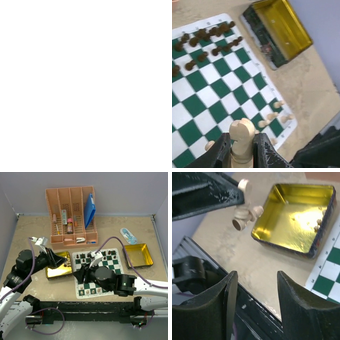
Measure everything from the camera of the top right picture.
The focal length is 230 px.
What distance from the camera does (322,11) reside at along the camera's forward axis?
0.800m

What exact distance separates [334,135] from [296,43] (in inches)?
20.67

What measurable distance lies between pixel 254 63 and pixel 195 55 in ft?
0.510

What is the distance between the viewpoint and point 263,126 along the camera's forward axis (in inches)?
20.01

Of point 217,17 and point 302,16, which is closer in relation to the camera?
point 217,17

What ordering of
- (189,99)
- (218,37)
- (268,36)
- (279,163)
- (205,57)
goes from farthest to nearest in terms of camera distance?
1. (268,36)
2. (218,37)
3. (205,57)
4. (189,99)
5. (279,163)

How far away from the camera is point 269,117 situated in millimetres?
530

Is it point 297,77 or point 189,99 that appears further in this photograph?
point 297,77

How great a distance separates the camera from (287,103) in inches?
23.46

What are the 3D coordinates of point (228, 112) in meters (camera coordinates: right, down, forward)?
(-0.056, 0.059, 0.467)

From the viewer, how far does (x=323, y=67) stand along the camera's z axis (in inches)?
30.89

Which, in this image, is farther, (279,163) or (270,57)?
(270,57)

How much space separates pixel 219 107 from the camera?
0.459 metres

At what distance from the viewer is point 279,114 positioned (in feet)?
1.841

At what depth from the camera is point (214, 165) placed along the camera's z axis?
0.295 feet

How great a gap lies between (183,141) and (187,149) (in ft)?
0.051

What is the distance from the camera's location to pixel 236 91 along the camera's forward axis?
502 mm

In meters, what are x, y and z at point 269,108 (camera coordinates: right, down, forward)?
(0.033, 0.060, 0.547)

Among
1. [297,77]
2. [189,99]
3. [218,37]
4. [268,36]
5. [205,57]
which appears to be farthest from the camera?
[297,77]

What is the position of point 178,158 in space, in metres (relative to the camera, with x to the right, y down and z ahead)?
(-0.127, 0.123, 0.372)

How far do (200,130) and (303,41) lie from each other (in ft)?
1.401

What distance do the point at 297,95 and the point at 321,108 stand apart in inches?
4.29

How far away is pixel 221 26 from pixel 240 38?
0.174 feet
